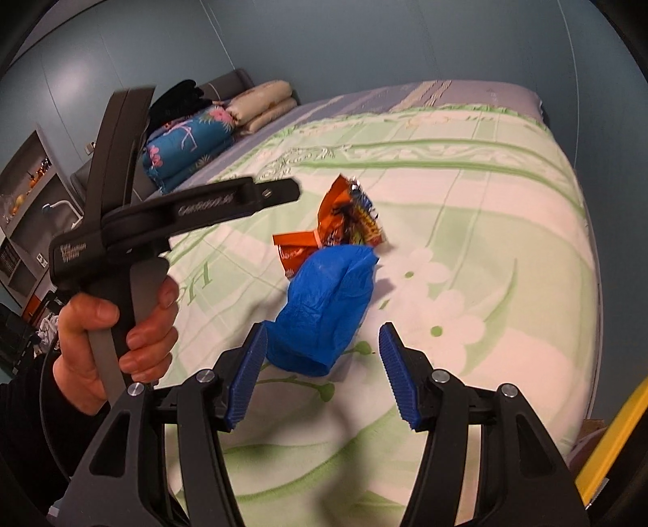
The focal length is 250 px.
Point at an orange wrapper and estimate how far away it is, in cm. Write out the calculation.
Location: (335, 227)
Endpoints: (274, 242), (373, 205)
Size in pixels = √((373 − 274)² + (242 − 205)²) = 106 px
Actual size ≈ 10.7 cm
Distance from the camera = focal length × actual size ÷ size in pixels = 250 × 10.7 ÷ 106 = 25.2 cm
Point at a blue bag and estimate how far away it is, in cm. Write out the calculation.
Location: (324, 308)
Endpoints: (284, 369), (361, 246)
Size in pixels = √((361 − 284)² + (369 − 246)²) = 145 px
Actual size ≈ 12.6 cm
Distance from the camera = focal length × actual size ÷ size in pixels = 250 × 12.6 ÷ 145 = 21.7 cm
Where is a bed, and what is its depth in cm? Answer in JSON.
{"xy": [485, 243], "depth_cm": 19.2}
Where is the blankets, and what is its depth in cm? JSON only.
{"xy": [219, 126], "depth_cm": 131.2}
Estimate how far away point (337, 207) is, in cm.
24.3
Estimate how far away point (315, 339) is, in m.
0.182
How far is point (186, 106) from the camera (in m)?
1.210
